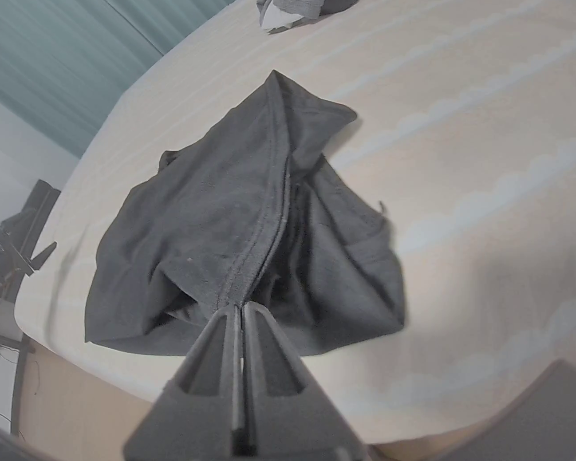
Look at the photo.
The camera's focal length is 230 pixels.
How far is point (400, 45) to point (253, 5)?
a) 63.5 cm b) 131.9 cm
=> a
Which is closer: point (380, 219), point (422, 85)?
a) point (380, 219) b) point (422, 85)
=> a
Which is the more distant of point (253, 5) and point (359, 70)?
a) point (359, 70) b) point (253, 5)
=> b
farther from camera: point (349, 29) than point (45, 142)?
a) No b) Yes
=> a
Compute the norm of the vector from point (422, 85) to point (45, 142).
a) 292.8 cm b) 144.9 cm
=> a
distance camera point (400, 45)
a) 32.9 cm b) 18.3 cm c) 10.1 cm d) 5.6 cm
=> b
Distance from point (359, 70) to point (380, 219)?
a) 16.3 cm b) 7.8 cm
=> a
